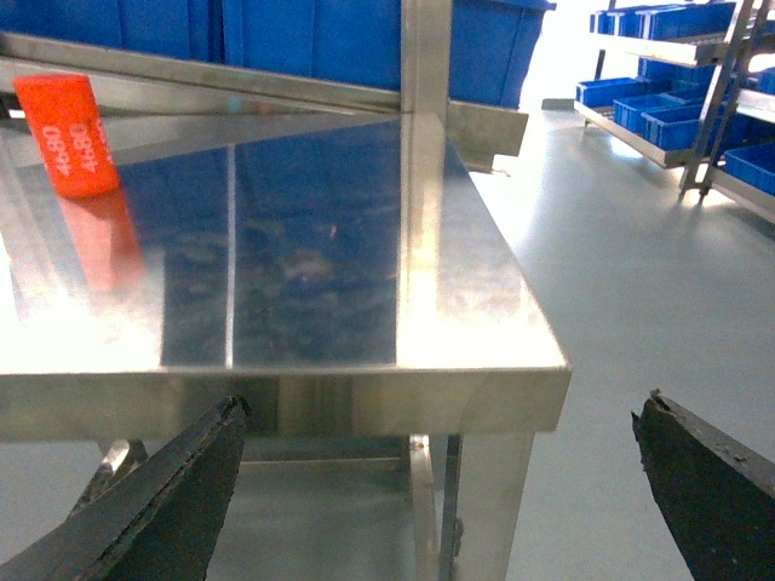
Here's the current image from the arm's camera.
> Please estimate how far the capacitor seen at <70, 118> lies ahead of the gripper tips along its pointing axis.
Around 29.0 centimetres.
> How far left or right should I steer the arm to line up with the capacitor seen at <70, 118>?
Left by 24.9 centimetres.
